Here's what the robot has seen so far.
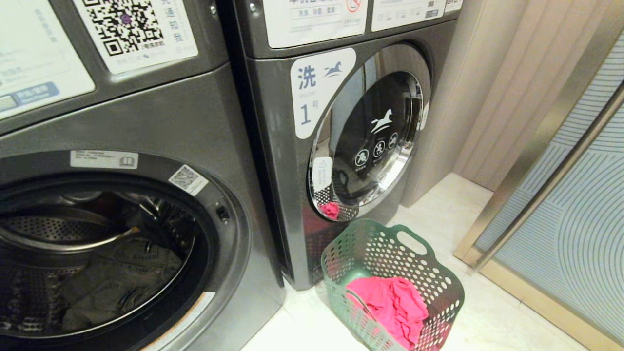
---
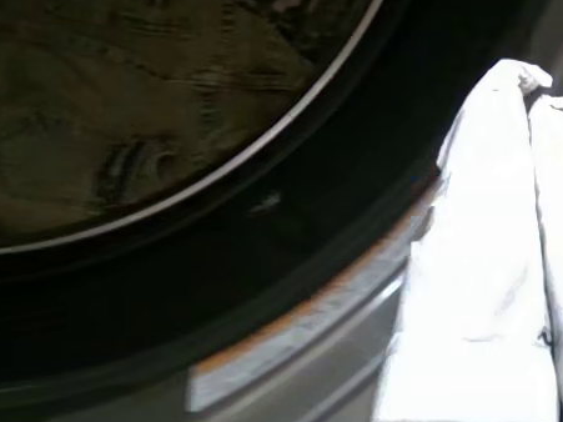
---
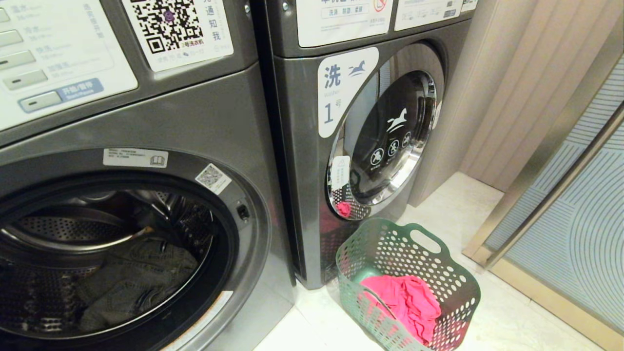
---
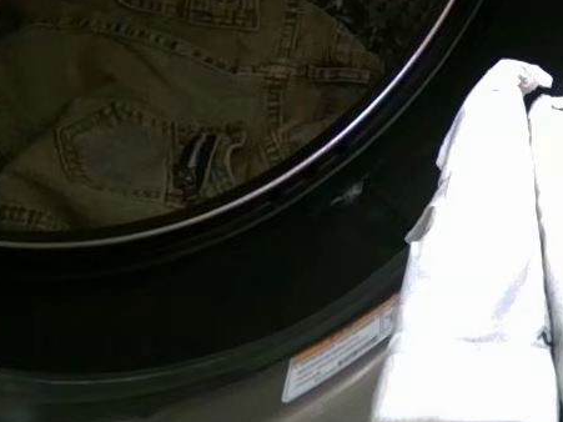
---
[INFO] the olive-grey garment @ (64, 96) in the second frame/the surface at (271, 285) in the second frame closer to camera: surface at (271, 285) in the second frame
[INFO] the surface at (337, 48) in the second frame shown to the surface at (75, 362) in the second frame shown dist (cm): 24.2
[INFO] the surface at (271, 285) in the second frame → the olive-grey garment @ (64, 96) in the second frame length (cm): 22.9
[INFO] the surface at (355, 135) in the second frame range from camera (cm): 47.2
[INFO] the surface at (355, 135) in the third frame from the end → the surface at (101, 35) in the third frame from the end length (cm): 21.0
